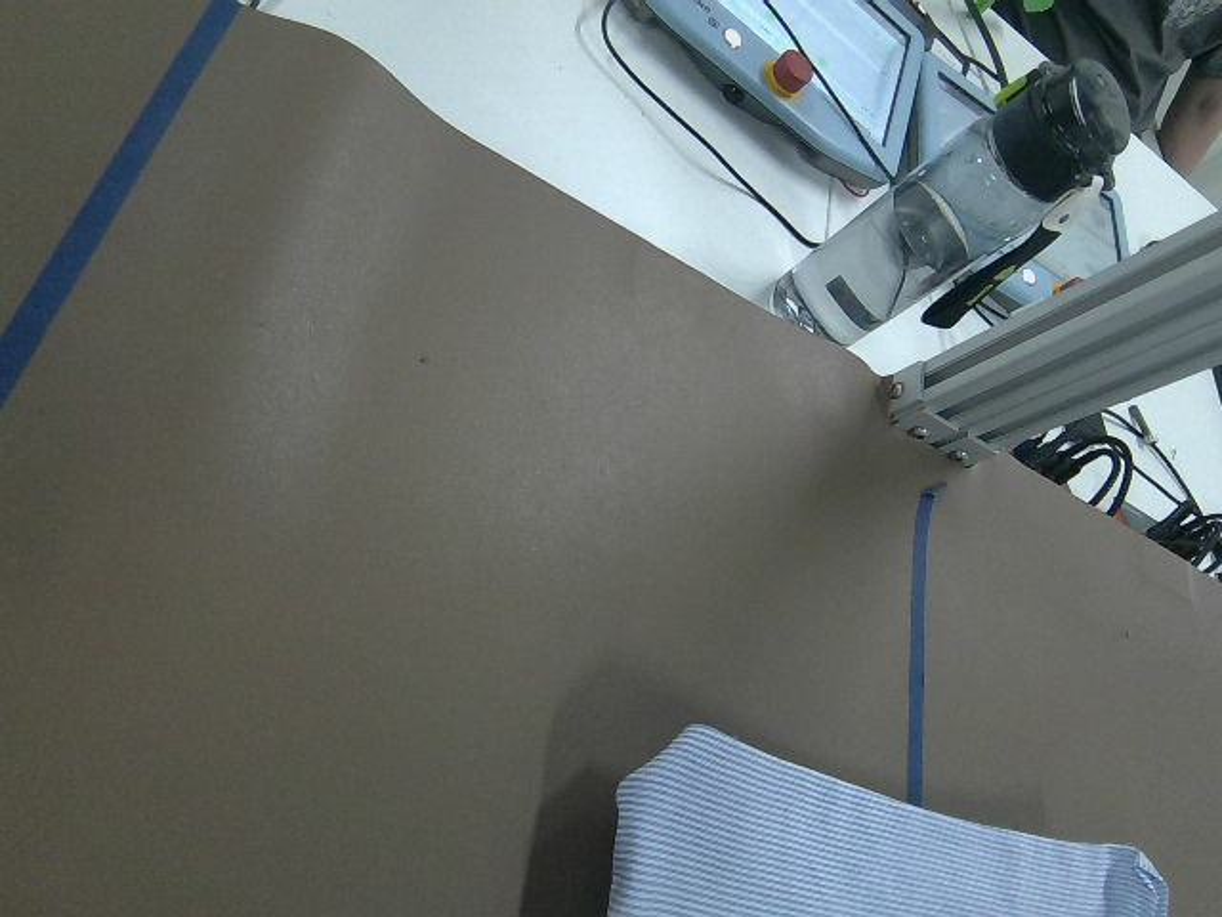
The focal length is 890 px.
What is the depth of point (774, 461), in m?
0.43
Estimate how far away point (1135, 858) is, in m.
0.46
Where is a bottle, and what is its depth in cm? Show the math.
Location: (1003, 172)
Opposite edges: (923, 165), (985, 257)
Size in pixels = sqrt((985 - 923)^2 + (257 - 165)^2) = 111 px
True size ≈ 6.6 cm
Distance = focal length * true size / size in pixels = 890 * 6.6 / 111 = 52.9 cm
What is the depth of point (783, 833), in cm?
36.0
